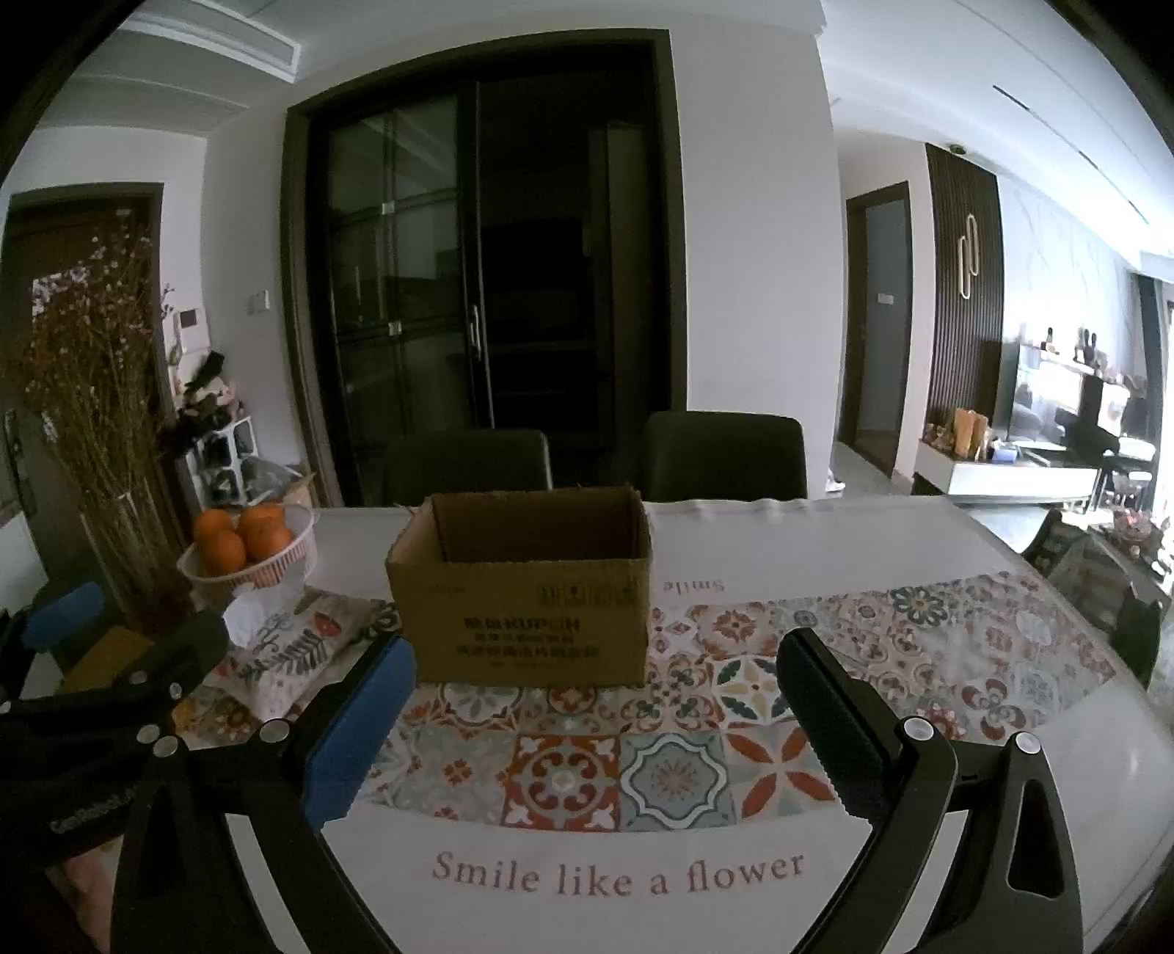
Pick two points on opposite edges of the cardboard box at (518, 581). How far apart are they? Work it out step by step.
Physical span ~ 20.3 cm
Edge pixels: (518, 492), (518, 685)
Apparent span = 685 - 492 = 193 px
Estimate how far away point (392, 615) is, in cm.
53.0
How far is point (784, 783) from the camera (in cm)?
30.2
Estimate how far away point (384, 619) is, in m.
0.521
